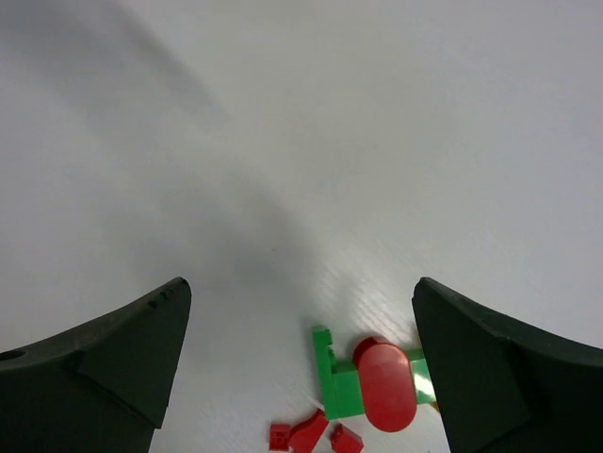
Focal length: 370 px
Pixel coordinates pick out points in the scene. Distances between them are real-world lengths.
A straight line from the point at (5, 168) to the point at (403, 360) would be 37 centimeters long.
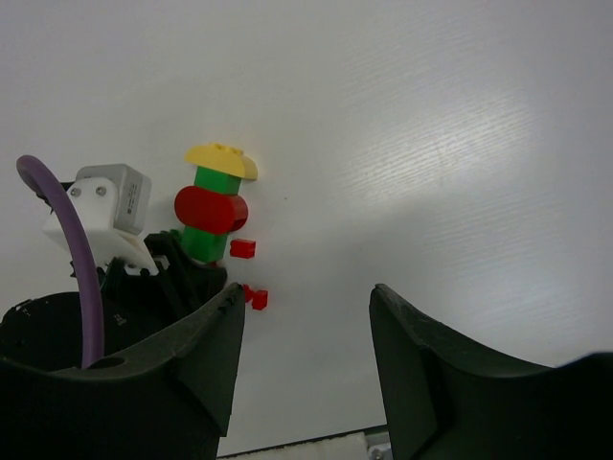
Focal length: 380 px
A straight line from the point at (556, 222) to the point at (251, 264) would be 27 centimeters long.
